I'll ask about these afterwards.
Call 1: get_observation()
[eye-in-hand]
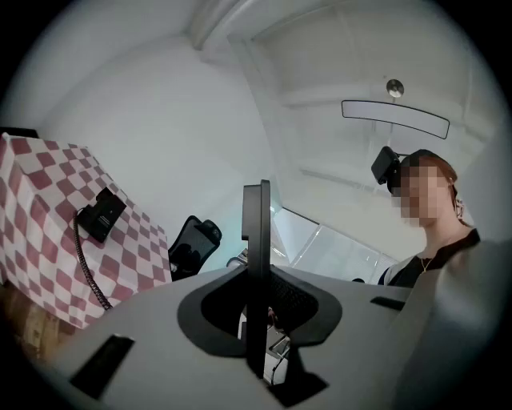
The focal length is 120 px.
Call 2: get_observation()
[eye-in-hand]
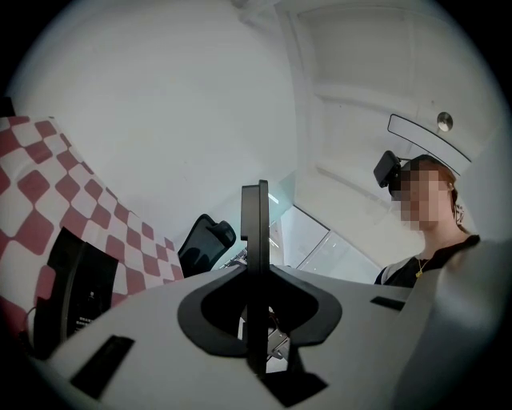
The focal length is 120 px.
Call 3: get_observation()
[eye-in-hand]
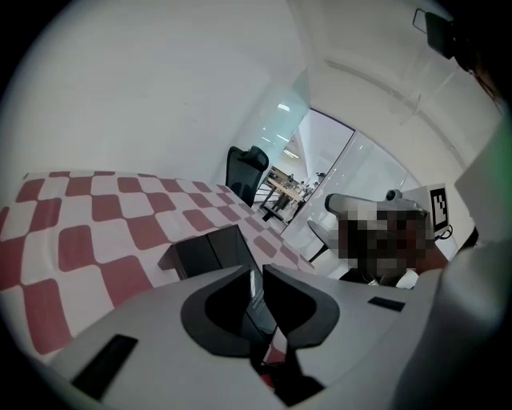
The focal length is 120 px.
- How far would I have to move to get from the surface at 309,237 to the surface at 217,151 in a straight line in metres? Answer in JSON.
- {"result_m": 1.81}
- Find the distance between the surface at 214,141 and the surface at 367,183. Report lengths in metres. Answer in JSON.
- {"result_m": 2.03}
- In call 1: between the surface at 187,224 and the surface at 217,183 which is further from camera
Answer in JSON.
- {"result": "surface at 217,183"}
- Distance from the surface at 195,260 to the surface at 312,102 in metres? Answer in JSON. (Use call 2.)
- {"result_m": 2.36}
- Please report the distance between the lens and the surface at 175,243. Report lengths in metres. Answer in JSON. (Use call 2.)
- {"result_m": 1.15}
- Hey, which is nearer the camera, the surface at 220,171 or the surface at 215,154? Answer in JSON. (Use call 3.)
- {"result": "surface at 215,154"}
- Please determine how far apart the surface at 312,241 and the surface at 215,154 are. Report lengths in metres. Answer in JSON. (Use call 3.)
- {"result_m": 1.86}
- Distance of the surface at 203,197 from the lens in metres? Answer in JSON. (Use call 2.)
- {"result_m": 1.11}
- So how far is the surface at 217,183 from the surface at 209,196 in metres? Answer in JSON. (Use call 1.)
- {"result_m": 0.18}
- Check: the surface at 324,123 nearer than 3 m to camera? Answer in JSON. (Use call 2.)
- {"result": true}
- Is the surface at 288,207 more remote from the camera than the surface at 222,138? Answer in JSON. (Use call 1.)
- {"result": true}
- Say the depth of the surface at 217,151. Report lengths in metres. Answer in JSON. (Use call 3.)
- {"result_m": 1.05}
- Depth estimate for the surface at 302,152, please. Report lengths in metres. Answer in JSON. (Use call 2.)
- {"result_m": 1.67}
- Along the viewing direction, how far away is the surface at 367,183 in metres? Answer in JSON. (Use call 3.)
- {"result_m": 1.37}
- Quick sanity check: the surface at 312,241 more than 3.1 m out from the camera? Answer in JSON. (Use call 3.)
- {"result": false}
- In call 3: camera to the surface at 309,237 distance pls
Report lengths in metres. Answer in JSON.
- {"result_m": 1.87}
